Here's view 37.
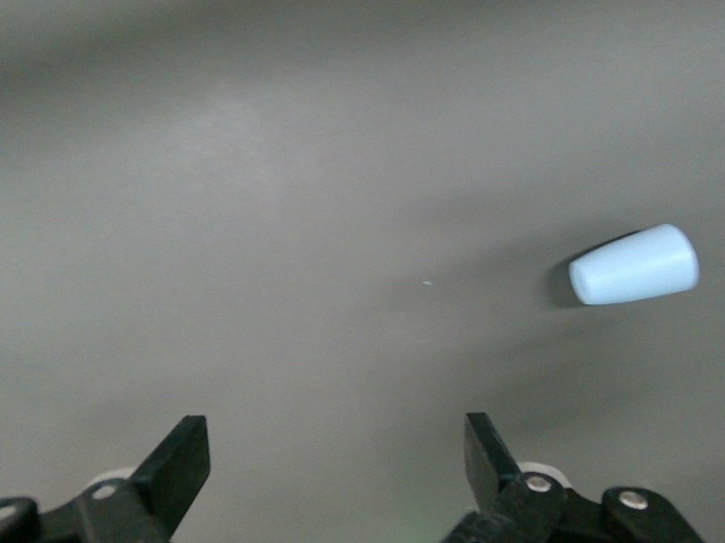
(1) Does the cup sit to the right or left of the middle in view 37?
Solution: right
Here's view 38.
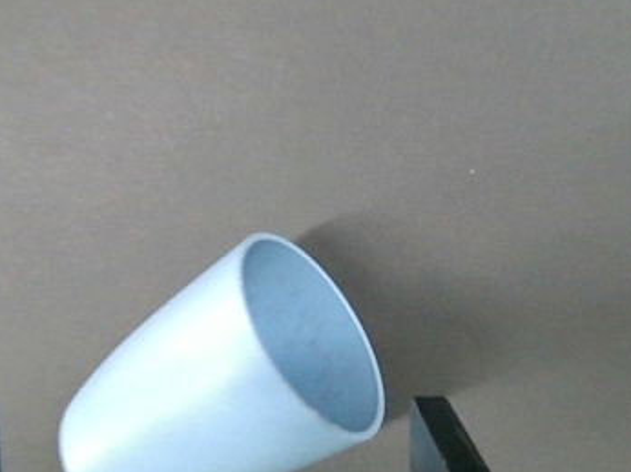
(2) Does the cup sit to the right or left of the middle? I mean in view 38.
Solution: left
